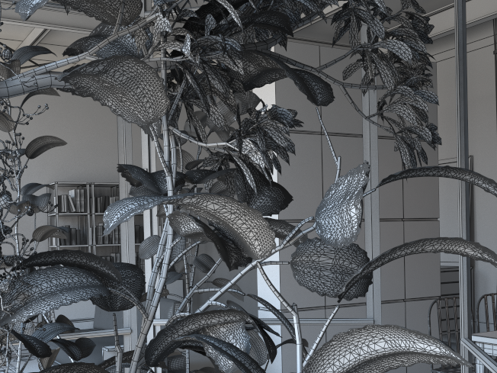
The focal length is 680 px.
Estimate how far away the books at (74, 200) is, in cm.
915.3
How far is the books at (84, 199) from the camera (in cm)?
918.9
